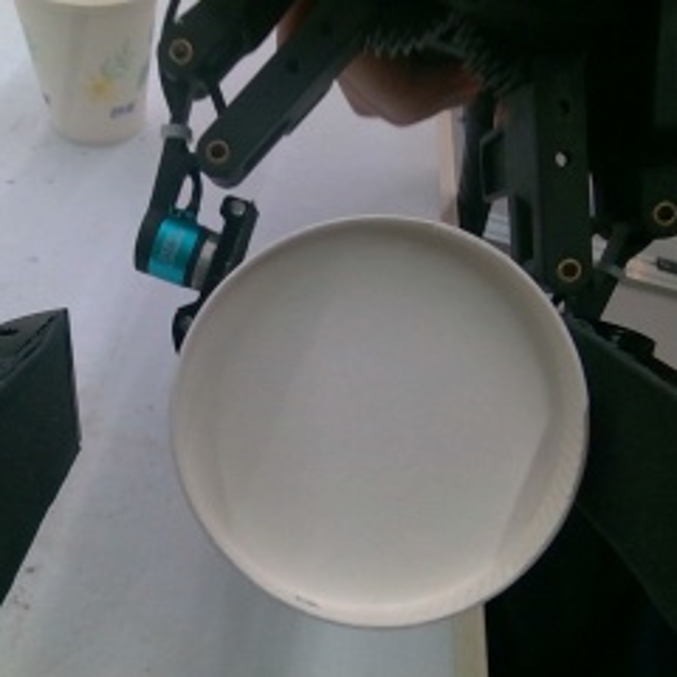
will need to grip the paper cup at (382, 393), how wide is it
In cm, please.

5.6

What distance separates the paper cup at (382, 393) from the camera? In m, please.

0.085

